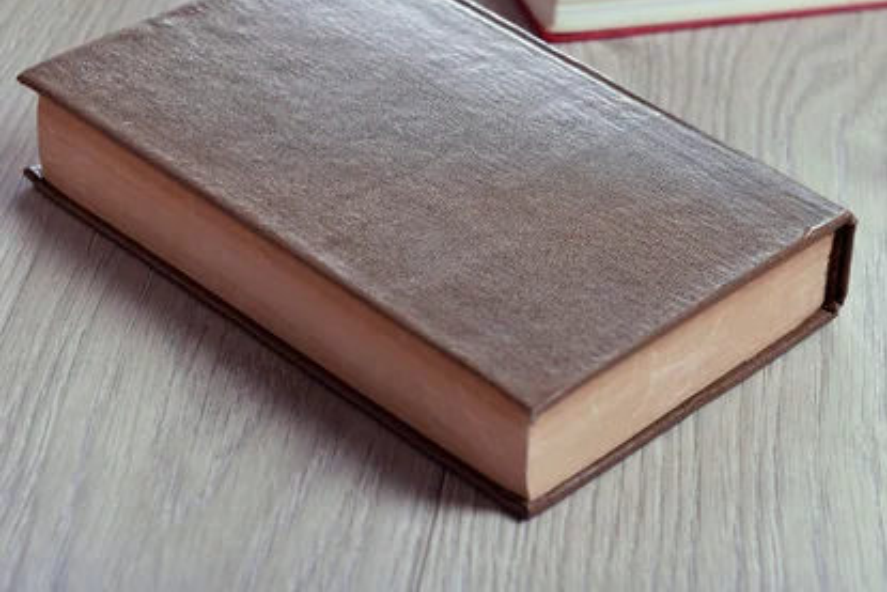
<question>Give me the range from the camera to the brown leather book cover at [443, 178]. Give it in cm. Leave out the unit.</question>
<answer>77.0</answer>
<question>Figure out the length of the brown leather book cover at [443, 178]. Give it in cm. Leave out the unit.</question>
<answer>21.5</answer>
